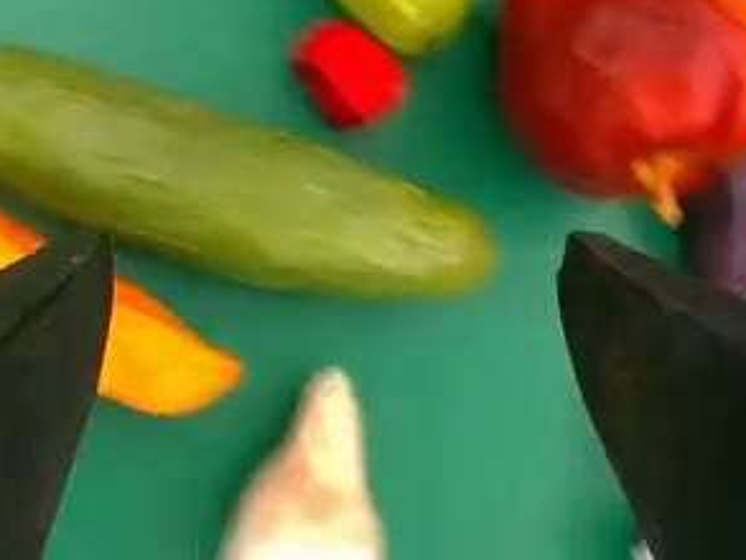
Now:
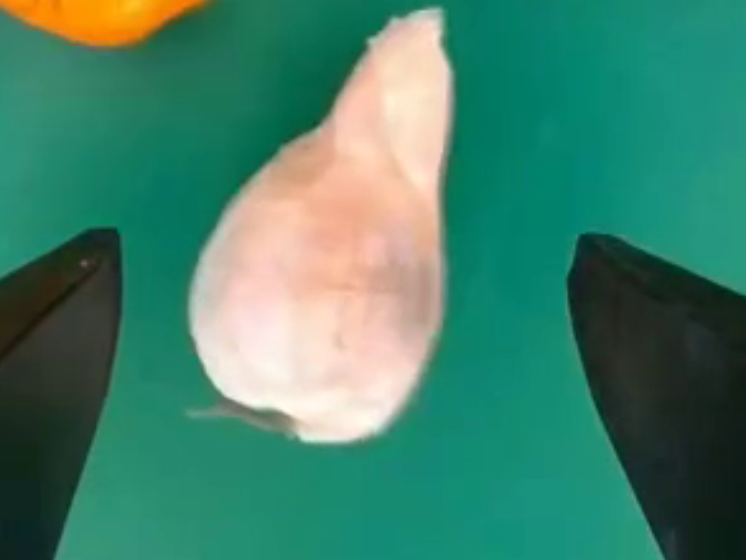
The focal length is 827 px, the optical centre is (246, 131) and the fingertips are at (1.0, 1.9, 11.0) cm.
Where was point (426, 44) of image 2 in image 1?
[341, 390]
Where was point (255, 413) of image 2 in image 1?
out of view
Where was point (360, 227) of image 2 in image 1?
[330, 508]
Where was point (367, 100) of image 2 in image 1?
[315, 427]
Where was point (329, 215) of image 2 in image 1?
[309, 503]
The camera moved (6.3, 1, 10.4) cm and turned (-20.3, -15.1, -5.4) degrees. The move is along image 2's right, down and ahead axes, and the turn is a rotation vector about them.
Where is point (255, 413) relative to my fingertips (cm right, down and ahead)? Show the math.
Match in image 1: out of view, so can't triangulate
Depth by eye: about 15.0 cm
Right of the camera = (x - centre x) * depth / focal length = (255 - 246) * 15.0 / 827 = 0.2 cm
Down from the camera = (y - centre y) * depth / focal length = (413 - 131) * 15.0 / 827 = 5.1 cm
Offset = (right, down, depth) - fingertips = (0.2, 5.1, 15.0) - (1.0, 1.9, 11.0) = (-0.8, 3.2, 4.0) cm
Between the fingers? no
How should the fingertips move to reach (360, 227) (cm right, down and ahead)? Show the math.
Match in image 1: (330, 508)
Lens distortion: small
Corrected for the turn = (330, 508) rotated by (20.3, 15.1, 5.4) degrees = (522, 218)
Shift in x = 522 - 360 = 162 px
Pixels from centre = 522 - 246 = 276 px
Depth = (focal length * move right - pixels from centre * move ahead) / shift = (827 * 6.3 - 276 * 10.4) / 162 = (5210.1 - 2870.4) / 162 = 2339.7 / 162 = 14.4 cm
Right of the camera = (x - centre x) * depth / focal length = (360 - 246) * 14.4 / 827 = 2.0 cm
Down from the camera = (y - centre y) * depth / focal length = (227 - 131) * 14.4 / 827 = 1.7 cm
Offset = (right, down, depth) - fingertips = (2.0, 1.7, 14.4) - (1.0, 1.9, 11.0) = (1.0, -0.2, 3.4) cm
Between the fingers? no
